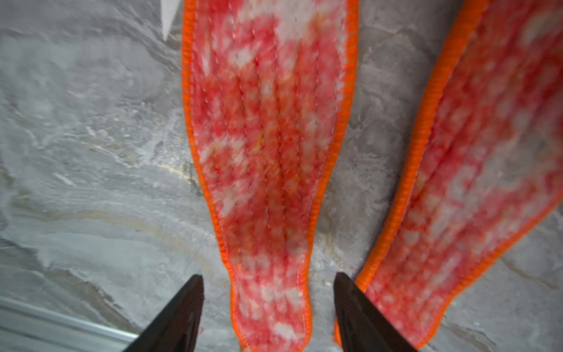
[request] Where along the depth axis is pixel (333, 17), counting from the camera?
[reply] 79mm
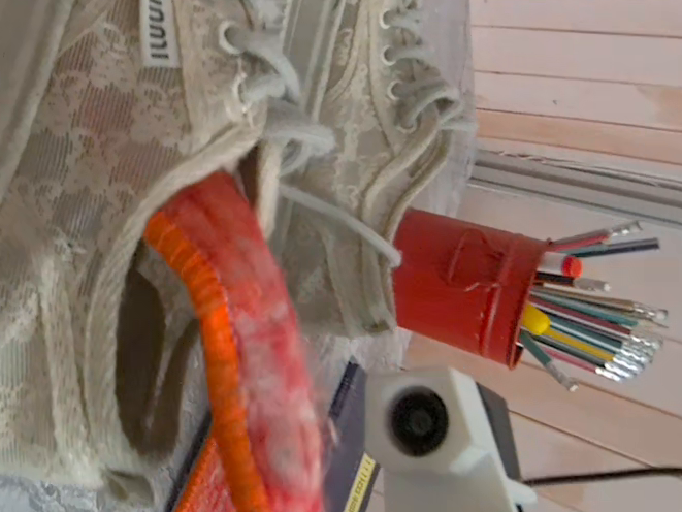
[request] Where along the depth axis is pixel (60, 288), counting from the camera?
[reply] 146mm
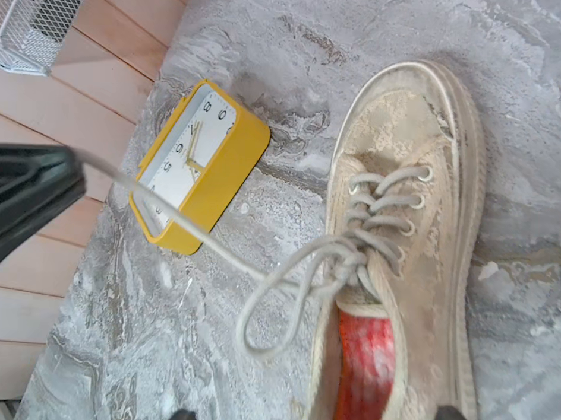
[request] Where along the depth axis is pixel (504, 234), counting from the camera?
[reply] 225mm
